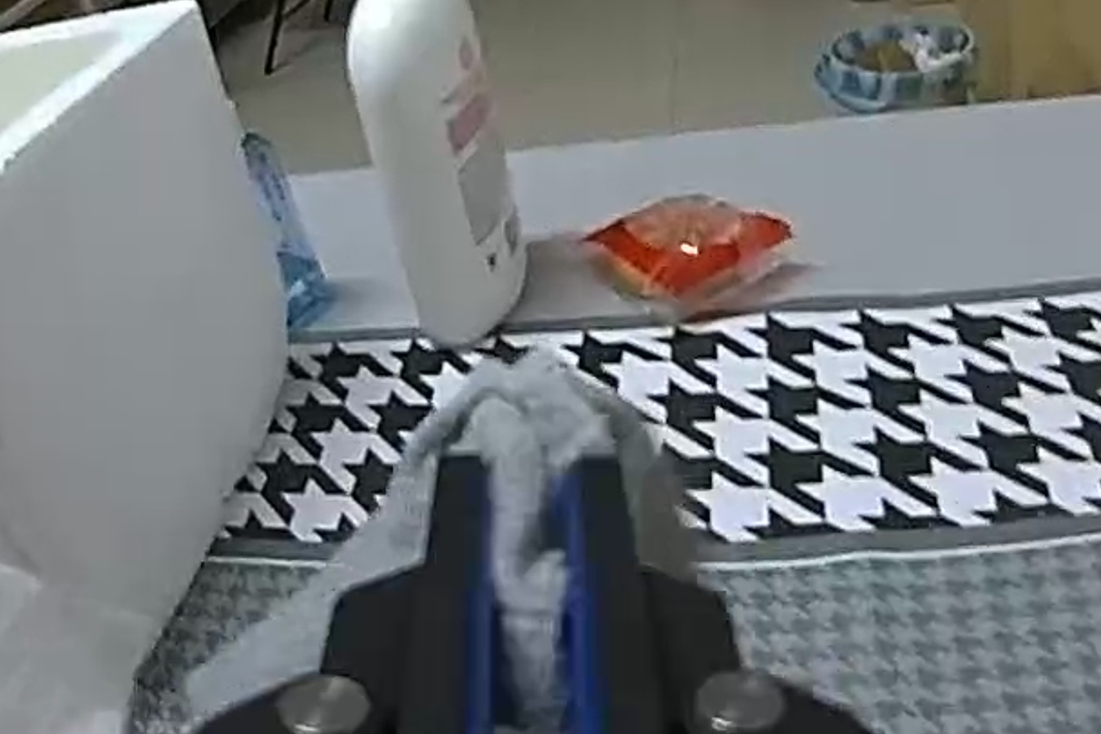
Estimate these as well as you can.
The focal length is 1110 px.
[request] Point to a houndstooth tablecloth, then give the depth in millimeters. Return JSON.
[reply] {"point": [1065, 383], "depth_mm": 351}
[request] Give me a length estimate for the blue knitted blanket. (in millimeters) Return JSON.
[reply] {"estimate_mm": null}
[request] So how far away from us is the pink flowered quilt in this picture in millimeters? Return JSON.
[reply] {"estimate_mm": null}
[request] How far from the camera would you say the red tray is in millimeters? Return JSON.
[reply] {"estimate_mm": null}
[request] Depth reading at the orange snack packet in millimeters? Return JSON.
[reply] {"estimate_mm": 437}
